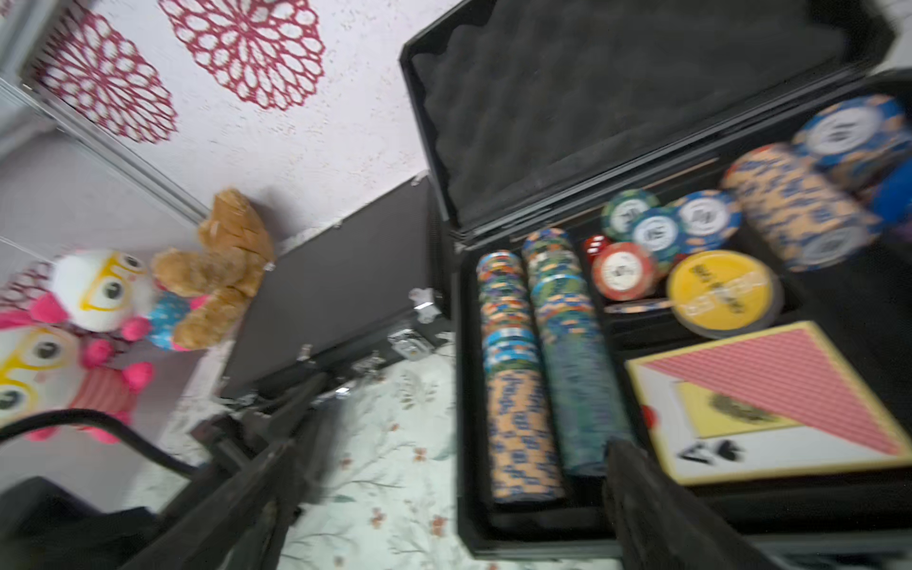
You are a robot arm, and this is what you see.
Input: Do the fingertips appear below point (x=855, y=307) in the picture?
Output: yes
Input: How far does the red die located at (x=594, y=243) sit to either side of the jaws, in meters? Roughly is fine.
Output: right 0.11 m
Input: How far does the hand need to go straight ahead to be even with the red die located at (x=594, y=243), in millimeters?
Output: 181 mm
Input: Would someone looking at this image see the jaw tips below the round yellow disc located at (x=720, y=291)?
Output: yes
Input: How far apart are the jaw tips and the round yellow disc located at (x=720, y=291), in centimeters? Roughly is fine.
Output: 19 cm
